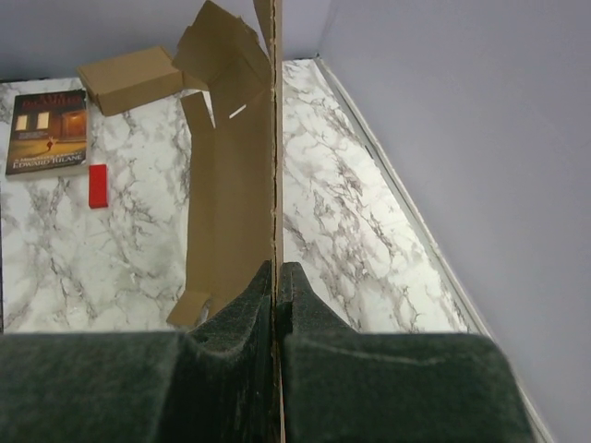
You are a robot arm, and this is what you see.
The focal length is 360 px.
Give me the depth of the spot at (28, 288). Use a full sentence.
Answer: By my estimate, the spot at (28, 288) is 21.2 in from the camera.
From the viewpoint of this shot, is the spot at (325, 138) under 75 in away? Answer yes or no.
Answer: Yes
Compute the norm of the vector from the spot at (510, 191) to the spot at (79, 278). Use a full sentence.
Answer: The spot at (510, 191) and the spot at (79, 278) are 27.1 in apart.
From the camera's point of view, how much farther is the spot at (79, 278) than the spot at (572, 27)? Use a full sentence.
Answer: The distance from the camera to the spot at (79, 278) exceeds that to the spot at (572, 27) by 4.7 in.
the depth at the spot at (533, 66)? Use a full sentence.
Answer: Along the camera's viewing axis, the spot at (533, 66) is 19.4 in out.
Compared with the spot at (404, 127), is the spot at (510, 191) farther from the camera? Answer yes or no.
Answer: No
